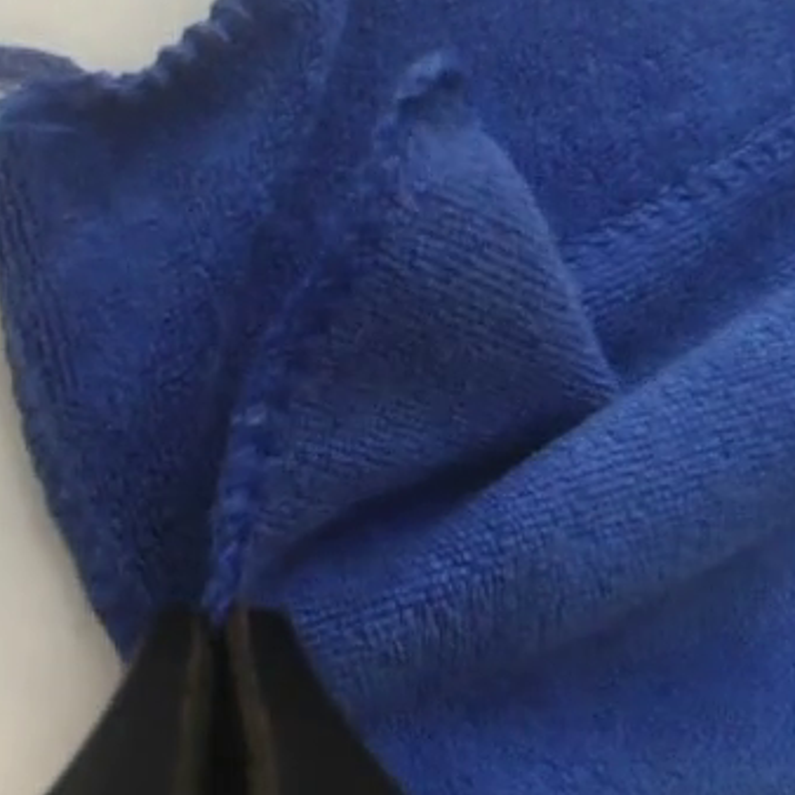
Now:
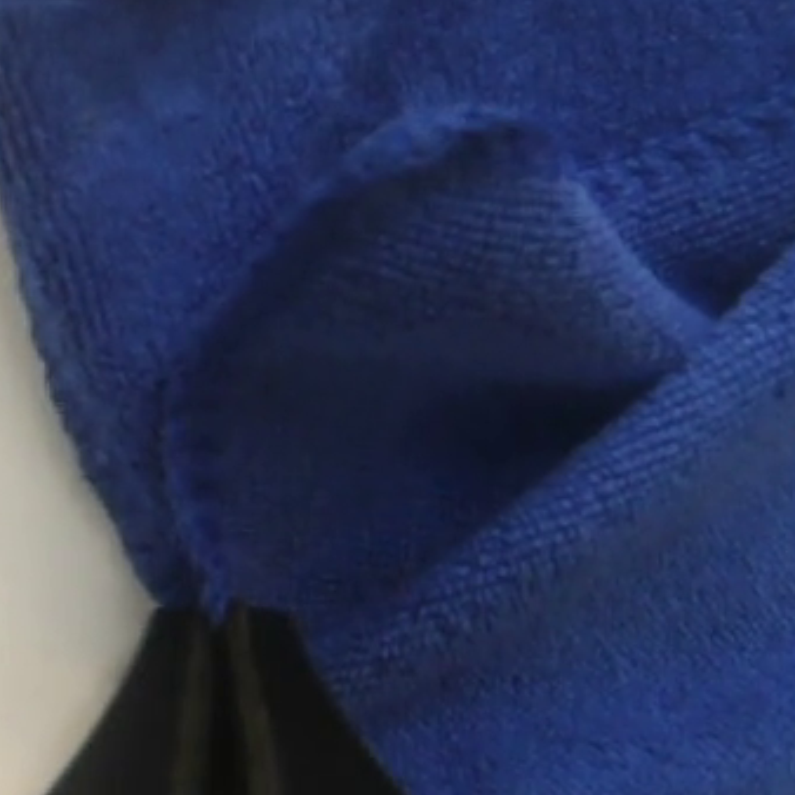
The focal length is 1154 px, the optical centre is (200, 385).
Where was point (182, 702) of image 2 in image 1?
on the gripper
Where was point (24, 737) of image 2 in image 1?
out of view
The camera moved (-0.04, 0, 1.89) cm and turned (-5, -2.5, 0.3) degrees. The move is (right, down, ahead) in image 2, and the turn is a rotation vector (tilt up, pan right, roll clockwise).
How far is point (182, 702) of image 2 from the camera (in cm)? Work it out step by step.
Same point in image 1: it moves with the camera, so can't triangulate
Depth by eye ≈ 9.4 cm
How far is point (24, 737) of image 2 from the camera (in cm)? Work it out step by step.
Same point in image 1: out of view, so can't triangulate
Depth by eye ≈ 14.7 cm
